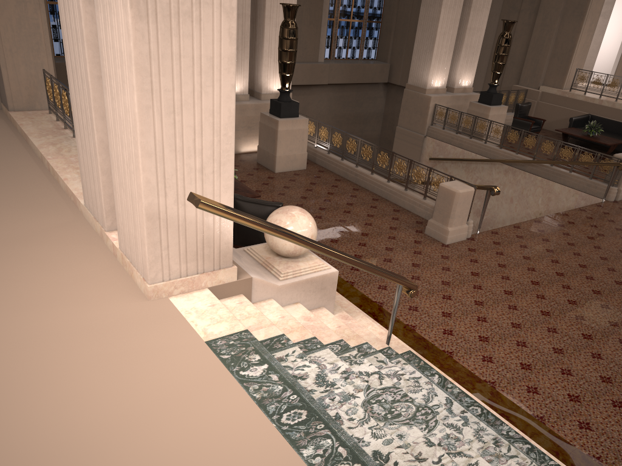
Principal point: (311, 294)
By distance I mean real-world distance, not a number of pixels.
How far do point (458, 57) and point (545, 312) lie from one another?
9632 mm

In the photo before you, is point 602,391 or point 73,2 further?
point 602,391

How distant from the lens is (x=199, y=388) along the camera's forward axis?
10.6ft

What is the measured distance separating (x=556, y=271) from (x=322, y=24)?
47.8 feet

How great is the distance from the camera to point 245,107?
1053 cm

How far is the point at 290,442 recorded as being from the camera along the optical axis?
294cm

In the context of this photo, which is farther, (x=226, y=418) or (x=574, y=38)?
(x=574, y=38)

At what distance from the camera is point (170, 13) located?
3.22 metres

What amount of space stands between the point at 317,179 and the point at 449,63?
6100 millimetres

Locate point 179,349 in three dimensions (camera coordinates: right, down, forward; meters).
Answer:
(-0.88, 0.37, 3.56)

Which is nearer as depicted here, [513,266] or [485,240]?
[513,266]

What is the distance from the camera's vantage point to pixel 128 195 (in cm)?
391

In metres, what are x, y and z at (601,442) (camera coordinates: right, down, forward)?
(2.46, 1.26, 4.55)

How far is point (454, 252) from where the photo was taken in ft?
25.1

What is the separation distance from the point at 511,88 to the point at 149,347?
16650 mm

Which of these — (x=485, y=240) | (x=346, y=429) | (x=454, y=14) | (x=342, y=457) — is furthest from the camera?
(x=454, y=14)

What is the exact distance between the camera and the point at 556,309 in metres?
6.48

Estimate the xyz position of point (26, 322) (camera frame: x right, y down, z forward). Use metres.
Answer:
(-1.95, 0.19, 3.67)

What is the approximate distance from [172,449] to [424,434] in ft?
5.62

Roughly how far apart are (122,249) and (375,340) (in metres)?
2.39

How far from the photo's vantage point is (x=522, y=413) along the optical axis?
4.78 meters

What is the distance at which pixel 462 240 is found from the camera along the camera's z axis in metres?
8.04

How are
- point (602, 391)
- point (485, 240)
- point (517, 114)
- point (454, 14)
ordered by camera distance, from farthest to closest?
point (517, 114), point (454, 14), point (485, 240), point (602, 391)
